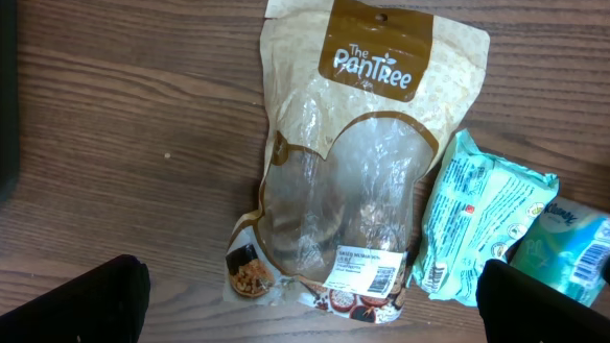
If this photo were printed on thin paper and viewed from the printed side, on which side would the teal packet near (491,195) be: right or left? -> right
In the camera view, is neither 'the gripper is left of the teal packet near (491,195)' nor 'the teal packet near (491,195) is right of the gripper' false? -> yes
